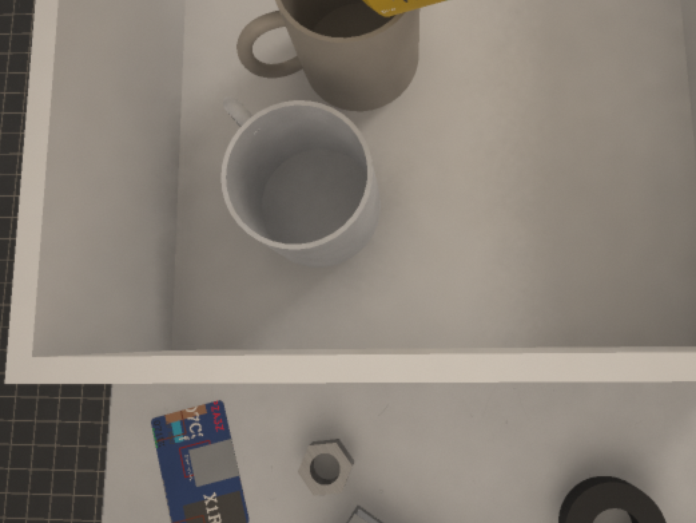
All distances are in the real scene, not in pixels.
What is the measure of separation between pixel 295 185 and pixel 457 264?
0.428 ft

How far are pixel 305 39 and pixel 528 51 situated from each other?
7.24 inches

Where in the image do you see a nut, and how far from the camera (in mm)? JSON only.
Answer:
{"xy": [314, 478], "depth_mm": 424}

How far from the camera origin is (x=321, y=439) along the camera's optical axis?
439mm

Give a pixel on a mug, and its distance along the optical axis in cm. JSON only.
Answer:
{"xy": [333, 12], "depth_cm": 47.0}

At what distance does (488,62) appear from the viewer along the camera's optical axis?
45.7cm

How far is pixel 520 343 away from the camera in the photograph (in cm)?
43.0

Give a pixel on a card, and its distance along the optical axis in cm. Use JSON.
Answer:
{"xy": [199, 471], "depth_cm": 44.4}

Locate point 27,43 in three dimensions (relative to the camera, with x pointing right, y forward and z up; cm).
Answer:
(-72.0, 140.3, 49.0)

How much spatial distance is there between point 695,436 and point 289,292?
0.29m

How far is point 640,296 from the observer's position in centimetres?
42.5

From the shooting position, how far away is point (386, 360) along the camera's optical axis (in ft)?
0.90

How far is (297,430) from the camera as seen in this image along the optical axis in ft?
1.45

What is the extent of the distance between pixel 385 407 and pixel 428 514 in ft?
0.25

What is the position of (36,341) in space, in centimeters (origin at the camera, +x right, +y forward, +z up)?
(-14.4, 29.3, -3.7)

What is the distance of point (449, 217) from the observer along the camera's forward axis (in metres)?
0.45

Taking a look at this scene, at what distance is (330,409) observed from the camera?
0.44 meters
